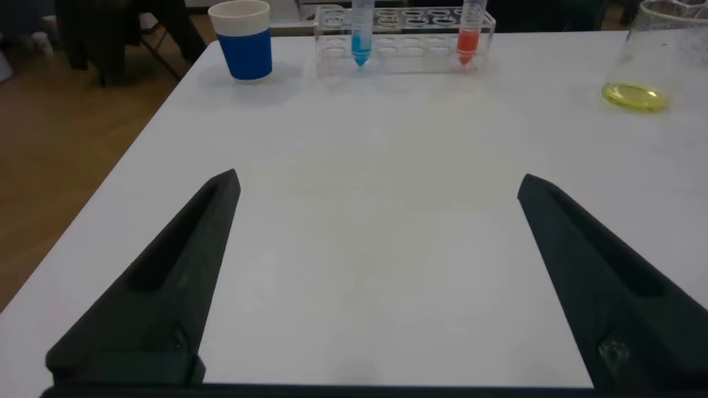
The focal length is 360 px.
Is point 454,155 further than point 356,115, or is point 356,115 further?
point 356,115

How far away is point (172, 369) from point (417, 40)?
0.56m

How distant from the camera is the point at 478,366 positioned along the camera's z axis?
22.0 cm

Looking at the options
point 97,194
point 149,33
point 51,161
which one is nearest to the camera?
point 97,194

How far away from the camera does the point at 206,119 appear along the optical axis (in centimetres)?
43.2

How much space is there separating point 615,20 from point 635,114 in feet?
10.34

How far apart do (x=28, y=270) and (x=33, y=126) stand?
3.423 ft

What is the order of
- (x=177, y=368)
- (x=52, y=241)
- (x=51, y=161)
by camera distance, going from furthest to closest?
(x=51, y=161) > (x=52, y=241) > (x=177, y=368)

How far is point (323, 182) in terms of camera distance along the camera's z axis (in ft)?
1.14

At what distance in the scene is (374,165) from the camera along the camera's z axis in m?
0.36

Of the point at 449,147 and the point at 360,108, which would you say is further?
the point at 360,108

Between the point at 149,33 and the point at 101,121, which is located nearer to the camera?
the point at 101,121

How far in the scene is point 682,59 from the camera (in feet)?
1.24

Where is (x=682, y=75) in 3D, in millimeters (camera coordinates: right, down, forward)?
(367, -134, 389)

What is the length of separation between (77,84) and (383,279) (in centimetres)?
258.1

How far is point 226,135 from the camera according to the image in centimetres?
40.6

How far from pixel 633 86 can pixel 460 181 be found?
258mm

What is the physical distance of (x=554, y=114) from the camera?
0.43 m

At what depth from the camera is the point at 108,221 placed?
0.31m

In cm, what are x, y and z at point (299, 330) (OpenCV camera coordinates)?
(-3.2, 8.9, 23.9)

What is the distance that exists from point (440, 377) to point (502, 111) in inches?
13.21

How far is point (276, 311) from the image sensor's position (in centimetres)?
24.9

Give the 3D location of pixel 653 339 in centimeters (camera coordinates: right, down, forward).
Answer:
(6.2, 2.9, 7.2)
